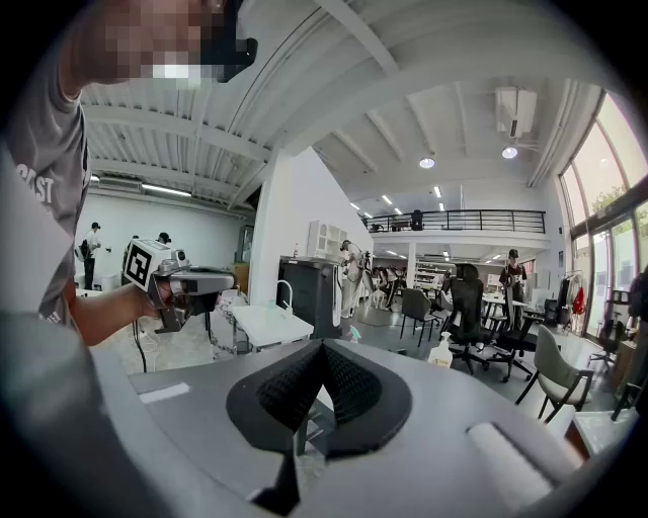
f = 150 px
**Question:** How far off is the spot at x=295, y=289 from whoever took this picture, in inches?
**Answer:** 65.4 inches

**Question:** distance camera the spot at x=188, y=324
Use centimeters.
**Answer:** 207.1 centimeters

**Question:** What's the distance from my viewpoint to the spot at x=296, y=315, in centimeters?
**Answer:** 161.7 centimeters

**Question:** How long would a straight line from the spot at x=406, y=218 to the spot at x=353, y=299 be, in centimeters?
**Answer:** 516.3 centimeters

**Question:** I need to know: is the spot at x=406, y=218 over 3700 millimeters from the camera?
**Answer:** yes

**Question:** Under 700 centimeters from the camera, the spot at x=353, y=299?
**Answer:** yes

